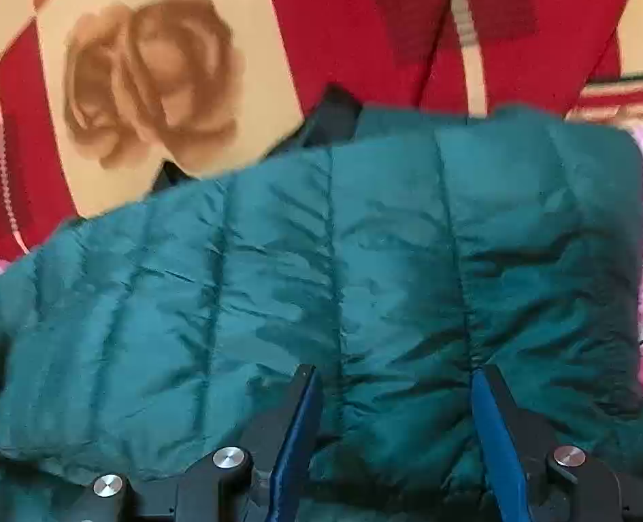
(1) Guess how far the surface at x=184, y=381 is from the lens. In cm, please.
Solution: 13.9 centimetres.
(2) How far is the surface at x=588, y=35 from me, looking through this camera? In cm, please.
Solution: 21.0 centimetres.
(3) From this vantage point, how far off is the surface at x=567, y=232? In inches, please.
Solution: 5.6 inches.
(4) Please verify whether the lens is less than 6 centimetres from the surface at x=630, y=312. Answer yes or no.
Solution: No.
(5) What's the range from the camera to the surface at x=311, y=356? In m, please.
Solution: 0.143 metres.
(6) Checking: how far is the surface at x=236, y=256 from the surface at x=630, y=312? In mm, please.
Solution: 161 millimetres.
